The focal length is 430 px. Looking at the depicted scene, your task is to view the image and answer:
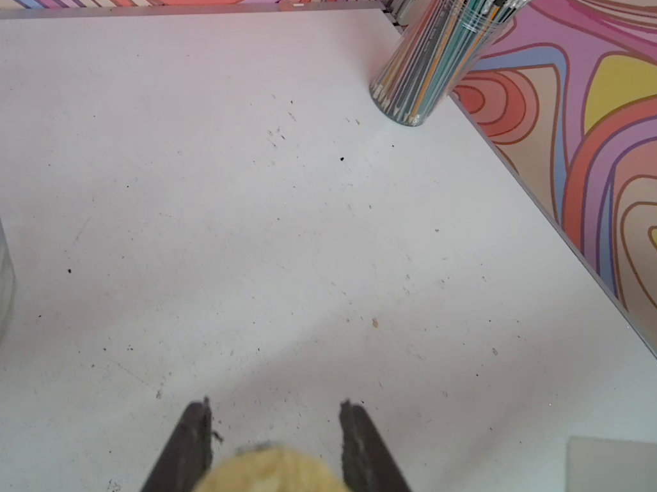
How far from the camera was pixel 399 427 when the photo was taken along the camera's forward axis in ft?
1.179

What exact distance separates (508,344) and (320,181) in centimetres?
22.9

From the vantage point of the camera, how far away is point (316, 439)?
1.059ft

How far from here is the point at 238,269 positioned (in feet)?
1.150

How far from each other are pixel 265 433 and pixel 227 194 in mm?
183

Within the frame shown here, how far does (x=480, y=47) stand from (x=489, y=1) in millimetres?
54

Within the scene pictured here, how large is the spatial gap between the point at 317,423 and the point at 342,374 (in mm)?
41

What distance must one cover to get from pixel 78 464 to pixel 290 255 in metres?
0.205

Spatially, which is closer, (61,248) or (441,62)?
(61,248)

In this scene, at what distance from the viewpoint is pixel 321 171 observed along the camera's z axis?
1.455 feet

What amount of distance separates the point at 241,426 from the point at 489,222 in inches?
14.10

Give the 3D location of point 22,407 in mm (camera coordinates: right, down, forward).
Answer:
(-183, 90, 246)

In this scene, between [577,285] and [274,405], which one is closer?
[274,405]

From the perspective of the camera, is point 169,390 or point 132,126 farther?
point 132,126

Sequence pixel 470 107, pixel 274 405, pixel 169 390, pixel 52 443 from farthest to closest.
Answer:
pixel 470 107 → pixel 274 405 → pixel 169 390 → pixel 52 443

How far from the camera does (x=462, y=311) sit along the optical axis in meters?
0.445

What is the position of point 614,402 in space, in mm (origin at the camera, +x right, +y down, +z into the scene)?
(270, 137, 482)

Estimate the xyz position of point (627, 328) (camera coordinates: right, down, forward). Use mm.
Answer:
(327, 80, 547)

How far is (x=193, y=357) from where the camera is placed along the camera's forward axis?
30.5 centimetres

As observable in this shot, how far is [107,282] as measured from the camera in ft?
0.974

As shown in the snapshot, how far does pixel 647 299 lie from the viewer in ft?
1.999

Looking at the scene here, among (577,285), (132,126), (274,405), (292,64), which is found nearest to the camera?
(274,405)

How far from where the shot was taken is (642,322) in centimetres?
62.3
